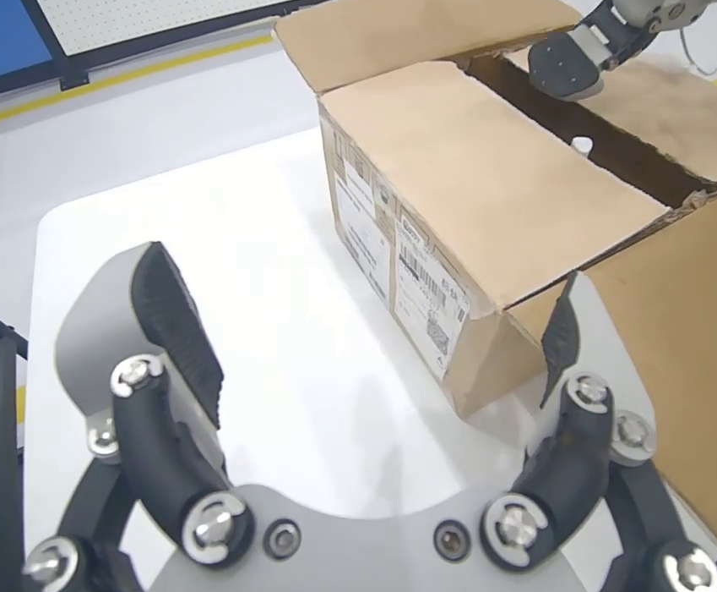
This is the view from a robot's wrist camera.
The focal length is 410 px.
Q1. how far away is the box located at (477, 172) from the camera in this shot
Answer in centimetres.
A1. 24.7 centimetres

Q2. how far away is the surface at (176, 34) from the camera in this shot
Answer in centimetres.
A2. 196.9 centimetres

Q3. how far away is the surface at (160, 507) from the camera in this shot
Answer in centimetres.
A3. 6.7 centimetres

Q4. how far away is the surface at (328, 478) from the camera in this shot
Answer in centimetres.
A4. 31.0 centimetres

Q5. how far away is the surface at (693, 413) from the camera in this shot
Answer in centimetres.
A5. 15.7 centimetres

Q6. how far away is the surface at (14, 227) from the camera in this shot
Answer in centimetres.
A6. 132.3 centimetres

